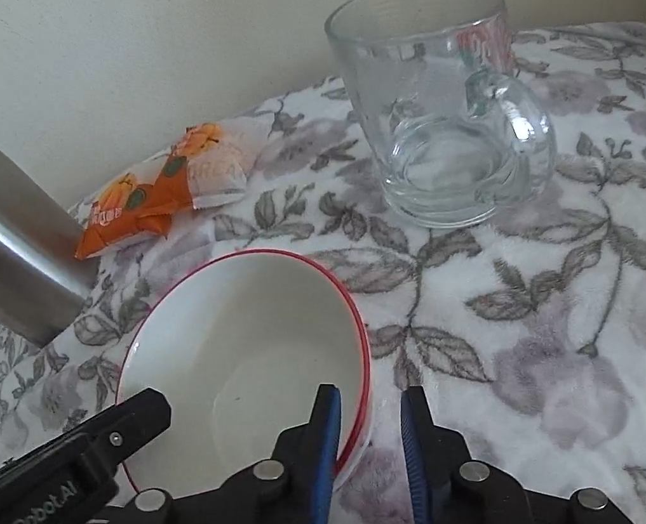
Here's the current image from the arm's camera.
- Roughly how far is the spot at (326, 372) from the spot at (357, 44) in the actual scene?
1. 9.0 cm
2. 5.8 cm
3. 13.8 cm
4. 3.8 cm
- 3
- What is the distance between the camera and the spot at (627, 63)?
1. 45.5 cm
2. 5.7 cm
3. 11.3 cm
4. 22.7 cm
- 4
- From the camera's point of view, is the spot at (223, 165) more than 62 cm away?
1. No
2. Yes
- 1
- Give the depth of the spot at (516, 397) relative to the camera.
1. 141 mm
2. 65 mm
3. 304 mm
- 1
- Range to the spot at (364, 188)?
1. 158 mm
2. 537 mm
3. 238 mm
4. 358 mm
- 3
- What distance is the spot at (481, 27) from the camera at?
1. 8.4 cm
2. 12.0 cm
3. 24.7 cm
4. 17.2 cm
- 2
